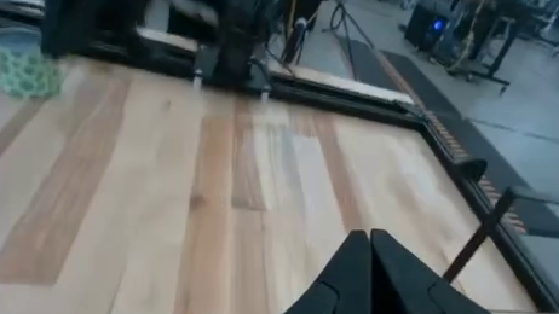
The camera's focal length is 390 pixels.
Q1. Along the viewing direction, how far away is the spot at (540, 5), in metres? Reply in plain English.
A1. In camera coordinates, the spot at (540, 5) has a depth of 3.88 m.

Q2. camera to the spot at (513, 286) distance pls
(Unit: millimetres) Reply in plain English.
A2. Seen from the camera, the spot at (513, 286) lies at a depth of 422 mm.

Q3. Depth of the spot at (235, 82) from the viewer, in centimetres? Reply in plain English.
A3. Measured from the camera, the spot at (235, 82) is 64 cm away.

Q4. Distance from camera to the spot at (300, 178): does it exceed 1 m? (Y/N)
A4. N

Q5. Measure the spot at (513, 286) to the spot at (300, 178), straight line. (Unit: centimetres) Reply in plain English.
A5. The spot at (513, 286) and the spot at (300, 178) are 28 cm apart.

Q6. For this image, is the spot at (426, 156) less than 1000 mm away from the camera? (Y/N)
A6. Y

